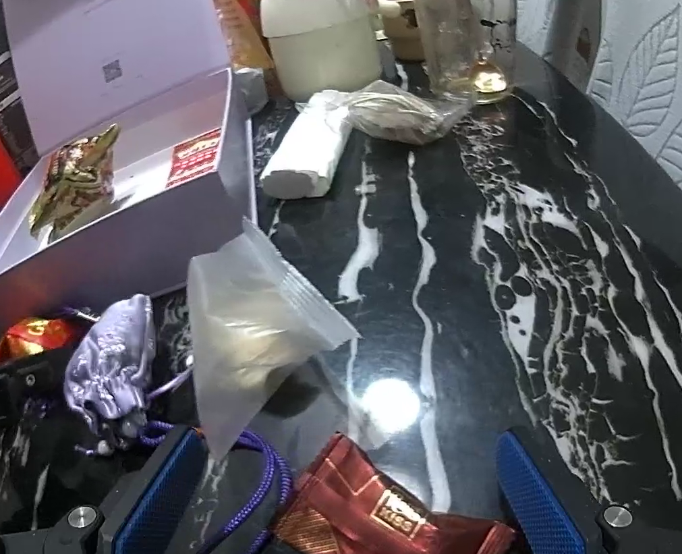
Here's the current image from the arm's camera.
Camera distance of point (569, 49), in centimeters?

That's 41.6 centimeters.

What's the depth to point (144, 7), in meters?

It's 0.302 meters away.

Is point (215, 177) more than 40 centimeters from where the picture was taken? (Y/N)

N

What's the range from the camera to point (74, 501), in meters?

I'd say 0.139 meters.

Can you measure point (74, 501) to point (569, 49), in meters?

That's roughly 0.634 meters.

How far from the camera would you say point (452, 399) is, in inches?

Its depth is about 5.6 inches.

